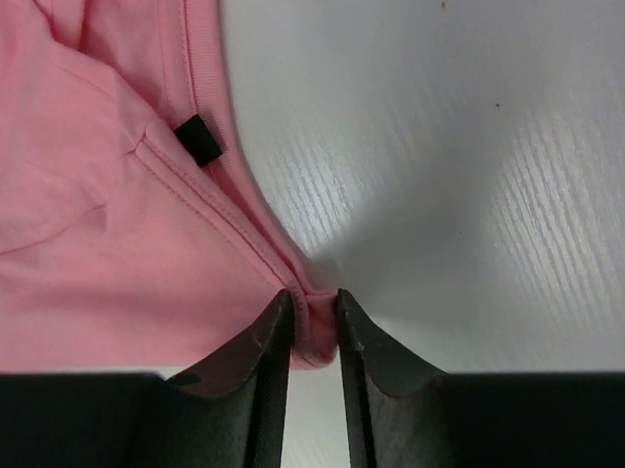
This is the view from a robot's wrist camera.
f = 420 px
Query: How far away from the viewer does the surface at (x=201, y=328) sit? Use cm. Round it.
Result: 17 cm
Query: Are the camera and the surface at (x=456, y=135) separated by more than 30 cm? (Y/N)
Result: N
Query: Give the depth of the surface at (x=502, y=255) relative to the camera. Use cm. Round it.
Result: 13 cm
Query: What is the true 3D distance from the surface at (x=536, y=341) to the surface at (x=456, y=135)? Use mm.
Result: 72 mm
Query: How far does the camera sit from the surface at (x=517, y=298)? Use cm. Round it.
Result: 13 cm
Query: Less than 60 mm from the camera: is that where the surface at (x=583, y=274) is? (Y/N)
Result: N
